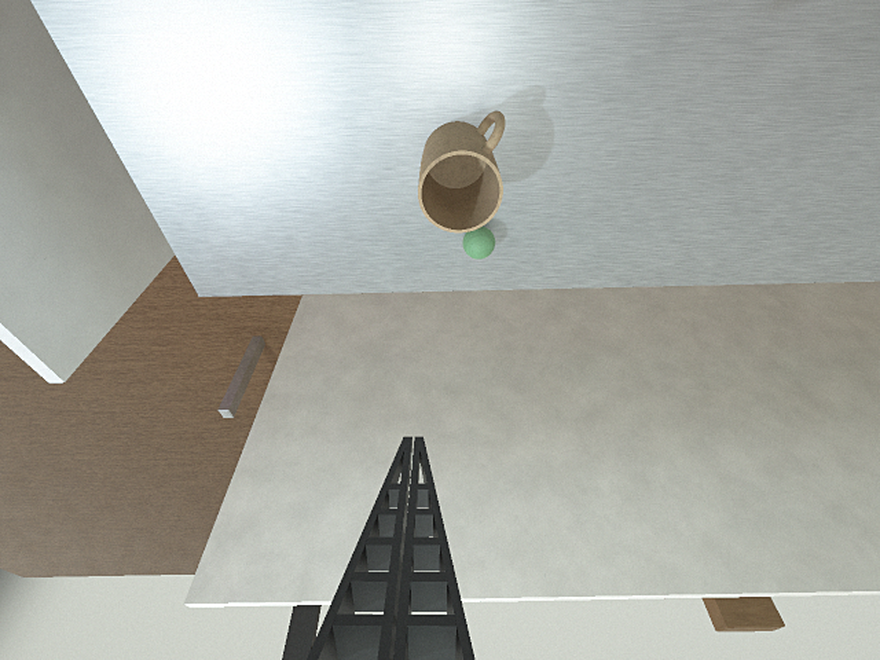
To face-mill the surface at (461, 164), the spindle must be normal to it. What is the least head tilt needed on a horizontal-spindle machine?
Roughly 90 deg
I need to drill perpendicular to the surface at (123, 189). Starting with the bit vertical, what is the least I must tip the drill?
Roughly 90 deg
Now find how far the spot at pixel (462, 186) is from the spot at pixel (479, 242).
Roughly 7.1 cm
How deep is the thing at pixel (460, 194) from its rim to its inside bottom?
Roughly 9.6 cm
